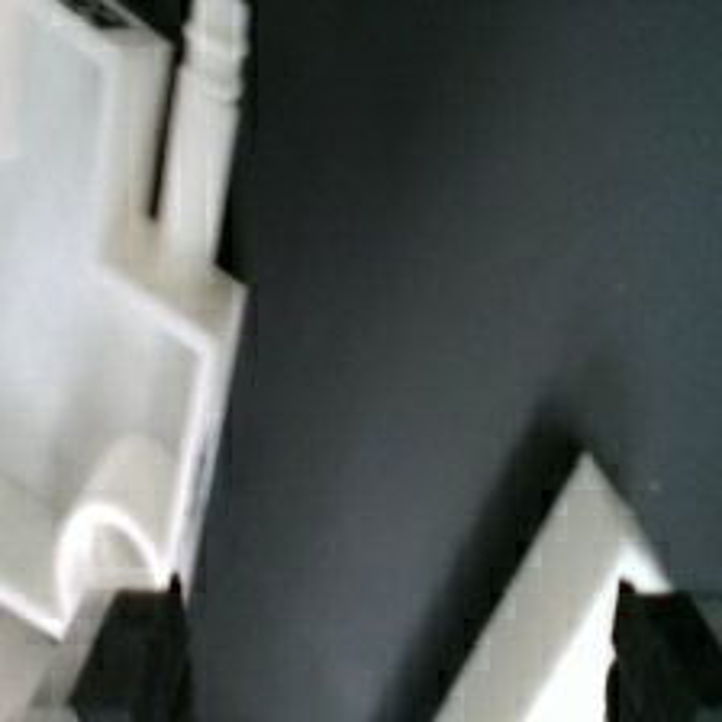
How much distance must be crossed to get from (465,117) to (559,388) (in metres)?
0.057

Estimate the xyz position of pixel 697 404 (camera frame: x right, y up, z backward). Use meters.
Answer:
(0.106, -0.009, -0.163)

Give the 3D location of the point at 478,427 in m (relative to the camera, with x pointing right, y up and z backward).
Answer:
(0.037, -0.013, -0.166)

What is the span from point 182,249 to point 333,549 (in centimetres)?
7.7

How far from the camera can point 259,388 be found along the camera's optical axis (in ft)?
0.542

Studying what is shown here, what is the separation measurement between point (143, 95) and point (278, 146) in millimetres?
36

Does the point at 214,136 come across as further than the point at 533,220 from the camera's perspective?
No

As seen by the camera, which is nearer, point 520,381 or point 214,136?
point 214,136

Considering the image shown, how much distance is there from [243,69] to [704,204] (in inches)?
5.37

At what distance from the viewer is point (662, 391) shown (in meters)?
0.162

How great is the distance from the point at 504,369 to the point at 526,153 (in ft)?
0.125

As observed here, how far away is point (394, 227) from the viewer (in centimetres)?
15.4

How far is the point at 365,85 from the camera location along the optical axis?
0.146 m

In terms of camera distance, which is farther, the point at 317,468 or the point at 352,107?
the point at 317,468

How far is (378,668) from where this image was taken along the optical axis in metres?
0.185

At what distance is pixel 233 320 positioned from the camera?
0.151 metres

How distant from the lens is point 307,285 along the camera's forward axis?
158mm

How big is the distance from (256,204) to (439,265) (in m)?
0.057

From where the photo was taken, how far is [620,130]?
5.78 inches

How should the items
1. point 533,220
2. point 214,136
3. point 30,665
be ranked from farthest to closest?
point 30,665, point 533,220, point 214,136

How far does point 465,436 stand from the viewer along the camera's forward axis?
0.547 feet

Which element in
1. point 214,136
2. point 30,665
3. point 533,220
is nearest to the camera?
point 214,136

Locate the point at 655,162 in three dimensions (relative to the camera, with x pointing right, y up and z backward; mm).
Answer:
(84, 31, -148)
